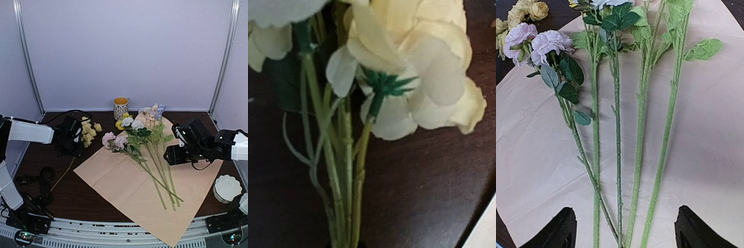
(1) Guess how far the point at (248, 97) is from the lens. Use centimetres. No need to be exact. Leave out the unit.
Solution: 12
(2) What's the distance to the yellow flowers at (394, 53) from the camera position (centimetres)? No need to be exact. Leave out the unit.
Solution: 6
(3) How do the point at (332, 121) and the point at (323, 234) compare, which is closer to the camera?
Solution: point at (332, 121)
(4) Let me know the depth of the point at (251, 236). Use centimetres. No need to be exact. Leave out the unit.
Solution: 11
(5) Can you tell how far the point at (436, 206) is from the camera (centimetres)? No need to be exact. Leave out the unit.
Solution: 12
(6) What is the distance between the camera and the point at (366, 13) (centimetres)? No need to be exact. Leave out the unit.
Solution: 6
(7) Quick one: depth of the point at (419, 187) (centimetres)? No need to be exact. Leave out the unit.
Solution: 12
